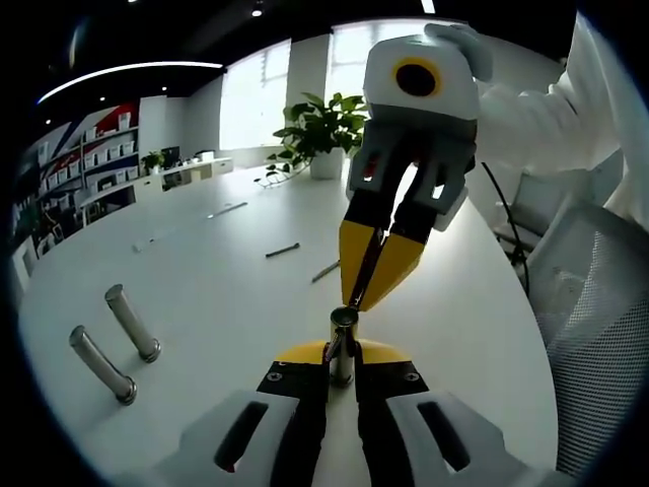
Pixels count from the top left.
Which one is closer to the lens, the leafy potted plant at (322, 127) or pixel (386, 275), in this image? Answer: pixel (386, 275)
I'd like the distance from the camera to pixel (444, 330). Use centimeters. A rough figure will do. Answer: 16
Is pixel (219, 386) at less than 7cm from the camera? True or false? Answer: false
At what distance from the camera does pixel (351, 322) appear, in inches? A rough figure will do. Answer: 4
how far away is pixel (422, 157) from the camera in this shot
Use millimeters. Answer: 125
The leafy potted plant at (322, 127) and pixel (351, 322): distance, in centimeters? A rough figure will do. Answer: 77
